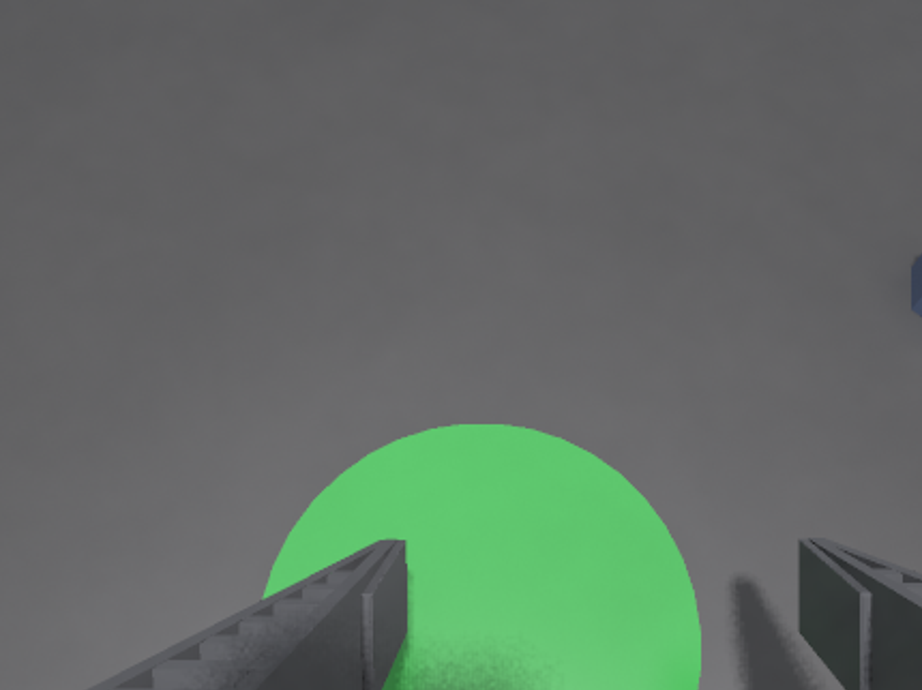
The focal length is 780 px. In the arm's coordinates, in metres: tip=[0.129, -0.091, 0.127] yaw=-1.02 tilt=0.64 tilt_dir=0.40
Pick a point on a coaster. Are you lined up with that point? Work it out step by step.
Coaster: at (509, 646)
Spot straight below the gripper: (574, 636)
Gap right in the picture ≈ -0.015 m
Gap up in the picture ≈ -0.002 m
Picture right, in the arm's axes = (cos(yaw), sin(yaw)) = (cos(-1.02), sin(-1.02)) = (0.523, -0.852)
Picture up, in the arm's axes = (-sin(yaw), cos(yaw)) = (0.852, 0.523)
Move = gap right × picture right + gap up × picture up = -0.015 × (0.523, -0.852) + (-0.002) × (0.852, 0.523) = (-0.010, 0.012) m
New position = tip + move = (0.129, -0.091) + (-0.010, 0.012) = (0.119, -0.079) m
Length of the move = √((-0.010)² + 0.012²) = 0.016 m
Lined up (within 0.02 m)? 0.016 < 0.02, so yes
